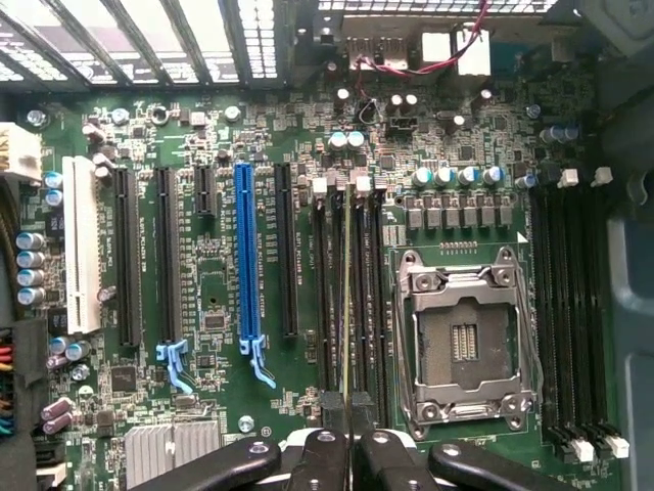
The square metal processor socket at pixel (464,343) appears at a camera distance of 22.4 centimeters.
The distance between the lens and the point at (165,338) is 20.1 centimeters.
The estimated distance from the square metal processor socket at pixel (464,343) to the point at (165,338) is 16.0 centimeters.
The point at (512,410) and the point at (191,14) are 24.5 centimeters apart.
